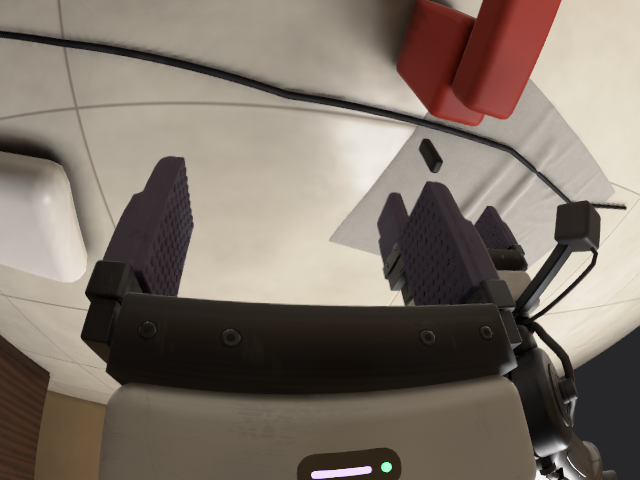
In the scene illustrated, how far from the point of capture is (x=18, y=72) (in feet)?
0.845

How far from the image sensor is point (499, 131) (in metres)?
0.411

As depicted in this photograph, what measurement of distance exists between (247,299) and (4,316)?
1064 millimetres

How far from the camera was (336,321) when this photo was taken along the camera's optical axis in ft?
0.221

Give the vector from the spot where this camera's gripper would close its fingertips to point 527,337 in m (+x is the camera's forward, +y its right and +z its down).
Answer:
(0.036, 0.137, 0.077)

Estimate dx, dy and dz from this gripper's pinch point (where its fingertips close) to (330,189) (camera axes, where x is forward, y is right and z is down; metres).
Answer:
(0.353, 0.022, -0.062)

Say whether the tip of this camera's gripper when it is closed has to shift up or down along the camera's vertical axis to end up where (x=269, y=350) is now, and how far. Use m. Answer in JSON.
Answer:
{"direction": "down", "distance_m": 0.037}

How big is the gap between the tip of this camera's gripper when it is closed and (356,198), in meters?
0.380

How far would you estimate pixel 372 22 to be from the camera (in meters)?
0.298

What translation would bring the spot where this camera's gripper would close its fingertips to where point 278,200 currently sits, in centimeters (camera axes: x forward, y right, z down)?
(36.2, -5.8, -4.6)

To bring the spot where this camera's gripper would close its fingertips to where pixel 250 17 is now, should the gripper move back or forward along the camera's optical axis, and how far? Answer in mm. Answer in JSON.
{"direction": "forward", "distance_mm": 154}

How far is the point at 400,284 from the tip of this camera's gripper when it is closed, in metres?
0.131

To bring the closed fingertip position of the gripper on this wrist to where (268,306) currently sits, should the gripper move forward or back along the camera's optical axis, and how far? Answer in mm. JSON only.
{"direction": "back", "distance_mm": 63}

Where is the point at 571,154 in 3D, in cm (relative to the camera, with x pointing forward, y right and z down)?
(44.0, 45.6, -15.5)

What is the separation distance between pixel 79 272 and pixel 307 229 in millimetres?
449

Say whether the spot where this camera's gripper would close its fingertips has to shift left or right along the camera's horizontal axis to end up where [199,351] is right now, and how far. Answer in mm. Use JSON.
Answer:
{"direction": "left", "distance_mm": 17}

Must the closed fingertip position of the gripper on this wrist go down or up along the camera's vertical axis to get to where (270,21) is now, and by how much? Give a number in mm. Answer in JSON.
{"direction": "up", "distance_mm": 223}

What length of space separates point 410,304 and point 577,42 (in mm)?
449

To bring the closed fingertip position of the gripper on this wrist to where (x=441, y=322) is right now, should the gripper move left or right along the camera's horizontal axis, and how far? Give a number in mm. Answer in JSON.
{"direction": "right", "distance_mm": 36}

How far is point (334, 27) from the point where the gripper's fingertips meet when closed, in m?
0.280
